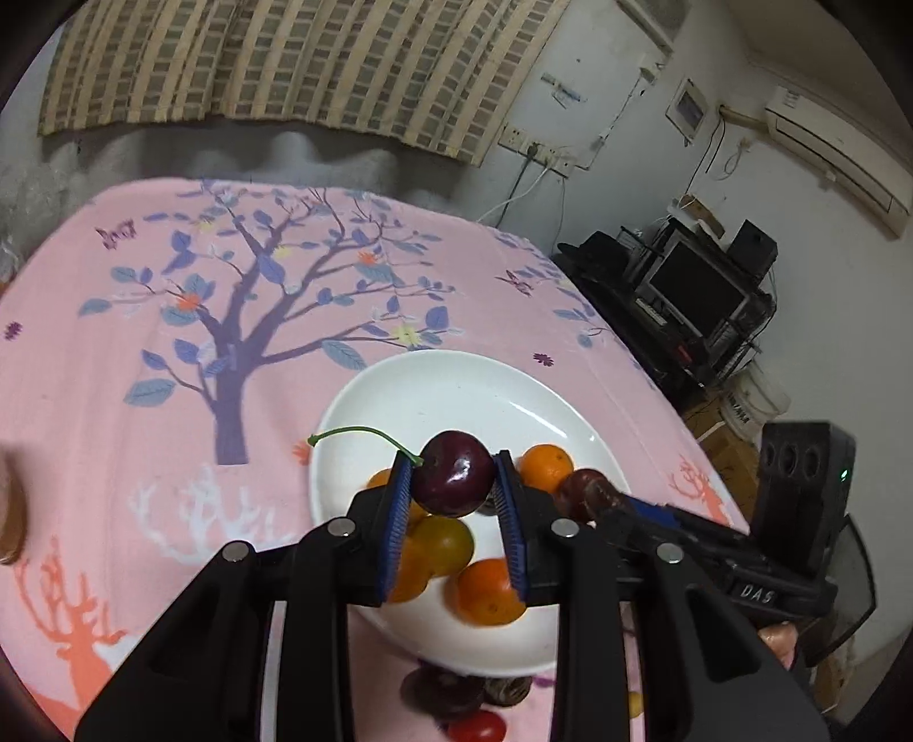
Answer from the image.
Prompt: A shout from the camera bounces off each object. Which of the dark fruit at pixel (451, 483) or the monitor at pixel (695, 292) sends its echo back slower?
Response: the monitor

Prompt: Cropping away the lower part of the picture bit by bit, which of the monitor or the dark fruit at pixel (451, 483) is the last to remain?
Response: the monitor

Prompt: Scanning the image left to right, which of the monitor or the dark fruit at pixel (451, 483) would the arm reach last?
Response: the monitor

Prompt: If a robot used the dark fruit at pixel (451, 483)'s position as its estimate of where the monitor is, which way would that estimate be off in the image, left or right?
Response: left

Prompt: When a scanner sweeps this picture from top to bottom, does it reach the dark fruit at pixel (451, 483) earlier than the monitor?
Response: no

